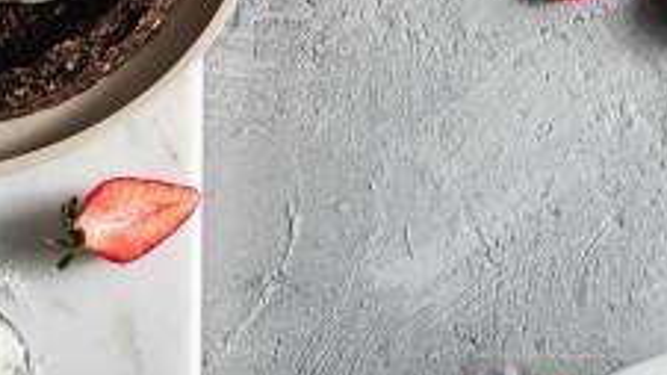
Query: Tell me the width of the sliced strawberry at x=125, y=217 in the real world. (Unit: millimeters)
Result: 34
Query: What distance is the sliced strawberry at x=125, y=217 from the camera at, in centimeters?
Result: 109.2
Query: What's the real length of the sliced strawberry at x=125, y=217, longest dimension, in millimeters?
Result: 58
